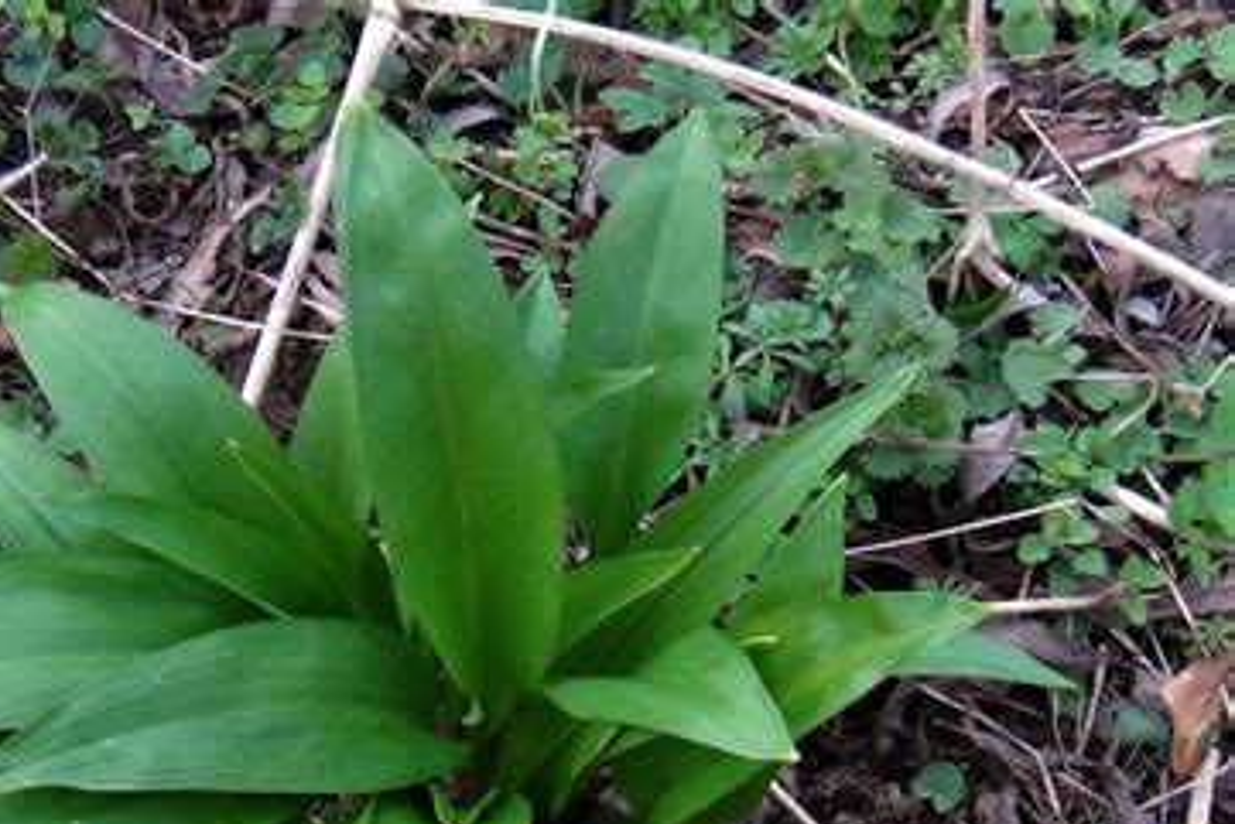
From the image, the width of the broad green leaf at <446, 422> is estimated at 2 in.
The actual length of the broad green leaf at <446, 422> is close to 7 in.
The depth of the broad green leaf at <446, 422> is 27 in.
